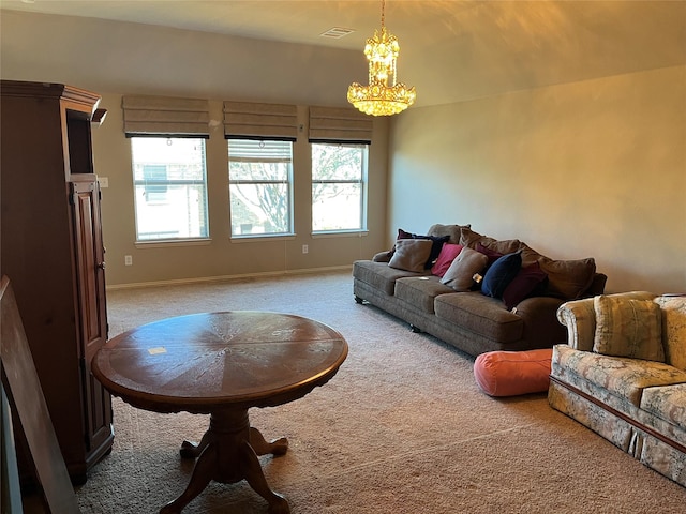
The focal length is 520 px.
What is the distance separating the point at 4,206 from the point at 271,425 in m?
1.81

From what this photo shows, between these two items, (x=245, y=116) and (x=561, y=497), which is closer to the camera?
(x=561, y=497)

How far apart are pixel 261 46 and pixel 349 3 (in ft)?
5.81

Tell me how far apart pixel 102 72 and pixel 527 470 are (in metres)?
5.58

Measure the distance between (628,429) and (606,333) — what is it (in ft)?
1.85

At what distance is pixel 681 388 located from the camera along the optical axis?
2646 millimetres

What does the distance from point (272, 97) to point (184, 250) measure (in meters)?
2.29

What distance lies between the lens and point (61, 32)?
495 centimetres

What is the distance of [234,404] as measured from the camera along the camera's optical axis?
77.0 inches

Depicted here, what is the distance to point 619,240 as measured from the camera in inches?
173

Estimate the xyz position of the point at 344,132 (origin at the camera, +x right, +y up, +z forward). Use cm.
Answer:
(2, 177, 738)

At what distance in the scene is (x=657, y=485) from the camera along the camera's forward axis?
2.51 m

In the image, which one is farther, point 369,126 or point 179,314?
point 369,126

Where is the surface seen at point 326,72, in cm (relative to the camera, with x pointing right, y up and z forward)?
(-21, 231, 651)

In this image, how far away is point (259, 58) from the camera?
5988 mm

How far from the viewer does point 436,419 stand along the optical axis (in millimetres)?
3172

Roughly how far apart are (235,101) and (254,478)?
5.34m

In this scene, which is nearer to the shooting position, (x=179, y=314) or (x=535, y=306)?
(x=535, y=306)

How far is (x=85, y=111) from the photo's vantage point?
2545mm

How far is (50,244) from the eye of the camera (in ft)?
7.70

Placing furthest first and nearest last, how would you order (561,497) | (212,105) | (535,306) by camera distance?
(212,105) → (535,306) → (561,497)

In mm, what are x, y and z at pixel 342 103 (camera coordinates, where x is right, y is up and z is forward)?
(-7, 2144, 7258)

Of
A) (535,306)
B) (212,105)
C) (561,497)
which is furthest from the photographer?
(212,105)
